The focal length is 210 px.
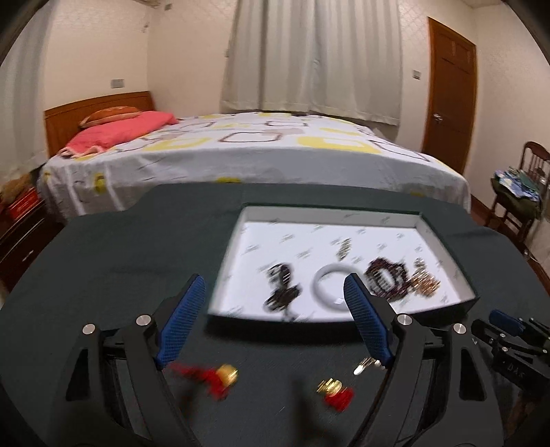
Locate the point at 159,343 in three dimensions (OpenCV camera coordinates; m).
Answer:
(-0.043, 0.045, 0.061)

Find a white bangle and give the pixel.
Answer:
[330,285]

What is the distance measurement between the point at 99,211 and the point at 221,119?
42.18 inches

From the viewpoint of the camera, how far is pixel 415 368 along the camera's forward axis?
0.045 metres

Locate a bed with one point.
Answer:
(258, 151)

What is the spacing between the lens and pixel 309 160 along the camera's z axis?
0.554m

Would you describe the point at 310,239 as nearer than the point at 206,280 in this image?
No

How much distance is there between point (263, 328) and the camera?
17.7 cm

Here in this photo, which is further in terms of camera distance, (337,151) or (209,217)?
(337,151)

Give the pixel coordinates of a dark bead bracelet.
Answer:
[385,279]

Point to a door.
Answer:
[450, 93]

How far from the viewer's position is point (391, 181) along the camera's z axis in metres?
0.546

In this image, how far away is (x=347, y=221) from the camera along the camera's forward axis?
350 millimetres

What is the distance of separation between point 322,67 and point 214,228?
1.822m

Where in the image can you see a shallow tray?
(447,304)

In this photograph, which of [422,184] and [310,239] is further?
[422,184]

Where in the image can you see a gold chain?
(425, 282)

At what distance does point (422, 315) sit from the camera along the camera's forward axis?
6.47 inches

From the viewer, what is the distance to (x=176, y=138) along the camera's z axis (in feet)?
2.582

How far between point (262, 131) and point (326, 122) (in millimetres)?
646

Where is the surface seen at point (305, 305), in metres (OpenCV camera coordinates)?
(0.033, 0.091, 0.220)

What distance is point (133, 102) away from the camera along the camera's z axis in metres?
1.442

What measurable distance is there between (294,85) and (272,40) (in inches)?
18.88
